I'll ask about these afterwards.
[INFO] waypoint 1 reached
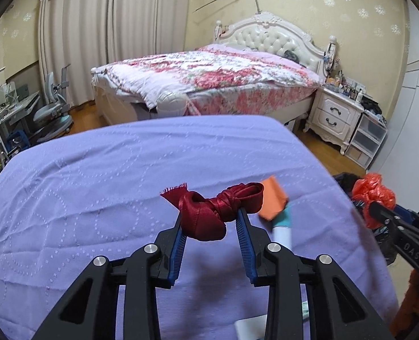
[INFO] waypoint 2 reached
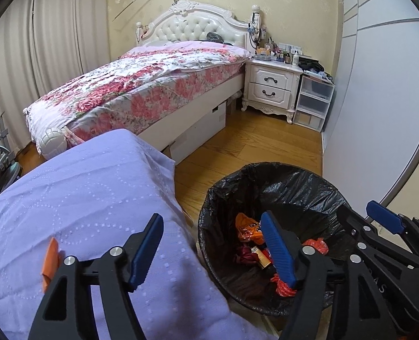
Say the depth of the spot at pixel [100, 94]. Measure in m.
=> 0.50
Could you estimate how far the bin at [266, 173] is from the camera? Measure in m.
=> 0.33
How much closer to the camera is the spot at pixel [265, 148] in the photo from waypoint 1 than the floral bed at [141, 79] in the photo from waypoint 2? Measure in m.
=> 0.34
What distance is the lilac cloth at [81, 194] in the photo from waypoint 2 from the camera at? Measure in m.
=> 0.18
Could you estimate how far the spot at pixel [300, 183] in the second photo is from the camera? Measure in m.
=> 0.31
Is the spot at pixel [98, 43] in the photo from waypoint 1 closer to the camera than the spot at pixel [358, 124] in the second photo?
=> No.
